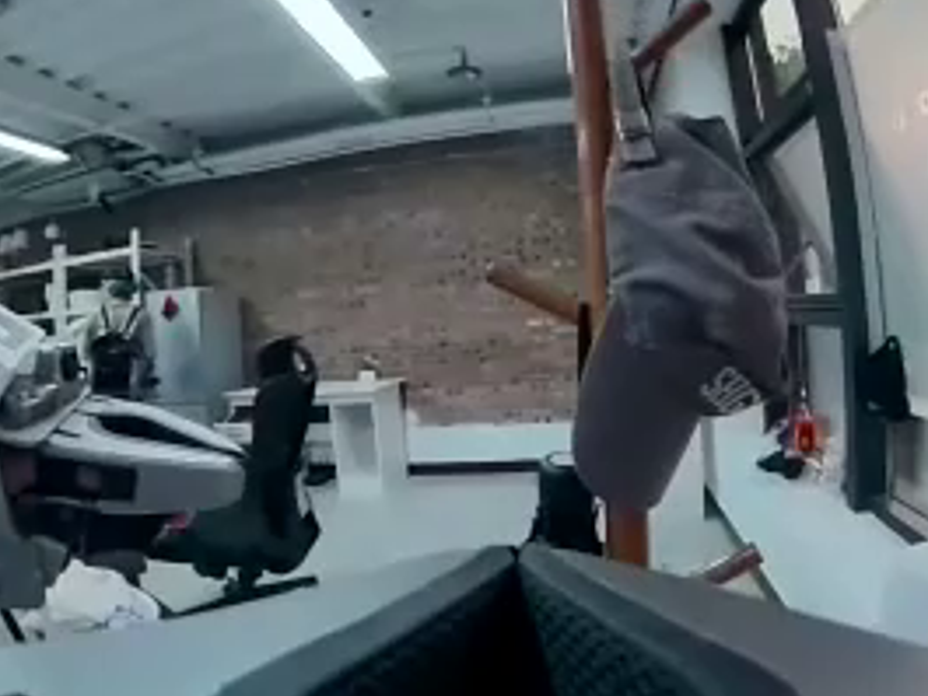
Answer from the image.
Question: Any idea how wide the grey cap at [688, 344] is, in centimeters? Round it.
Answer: About 10 cm

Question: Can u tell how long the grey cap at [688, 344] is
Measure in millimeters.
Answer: About 246 mm

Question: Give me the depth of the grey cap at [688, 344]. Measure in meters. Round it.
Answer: About 0.29 m

